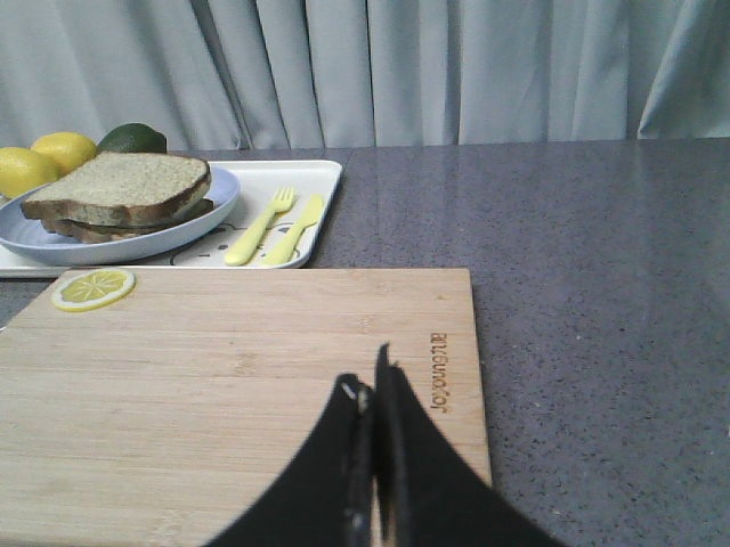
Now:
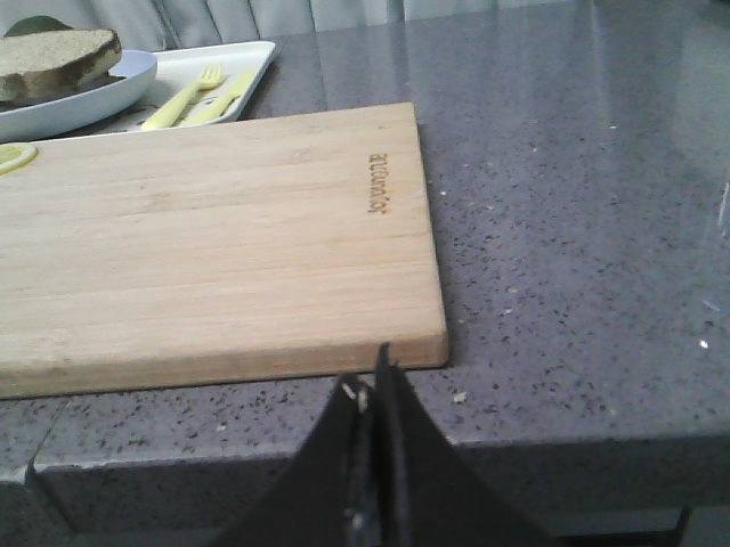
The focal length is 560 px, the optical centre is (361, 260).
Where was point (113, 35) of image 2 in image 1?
[206, 169]
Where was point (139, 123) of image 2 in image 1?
[221, 248]
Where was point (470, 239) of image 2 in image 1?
[519, 441]
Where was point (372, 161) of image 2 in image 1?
[433, 341]
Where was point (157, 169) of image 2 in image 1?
[244, 321]
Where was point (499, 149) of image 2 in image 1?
[545, 331]
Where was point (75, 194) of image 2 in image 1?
[174, 342]
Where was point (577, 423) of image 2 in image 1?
out of view
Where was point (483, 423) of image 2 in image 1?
out of view
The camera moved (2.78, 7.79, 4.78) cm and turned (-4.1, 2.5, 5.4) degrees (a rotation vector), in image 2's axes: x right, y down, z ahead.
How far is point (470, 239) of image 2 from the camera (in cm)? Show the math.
Match in image 1: (519, 441)
Lens distortion: small
Without the rotation = (519, 441) rotated by (4.1, -2.5, -5.4) degrees = (504, 382)
Disparity in y = 382 - 239 = 143 px
Pixels from centre = 382 - 260 = 122 px
Depth = (focal length * move down - pixels from centre * move ahead) / disparity = (560 * 7.79 - 122 * 4.78) / 143 = (4362.4 - 583.16) / 143 = 3779.24 / 143 = 26.4 cm
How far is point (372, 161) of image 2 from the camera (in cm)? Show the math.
Match in image 1: (433, 341)
Lens distortion: small
Without the rotation = (433, 341) rotated by (4.1, -2.5, -5.4) degrees = (413, 294)
Disparity in y = 294 - 161 = 133 px
Pixels from centre = 294 - 260 = 34 px
Depth = (focal length * move down - pixels from centre * move ahead) / disparity = (560 * 7.79 - 34 * 4.78) / 133 = (4362.4 - 162.52) / 133 = 4199.88 / 133 = 31.6 cm
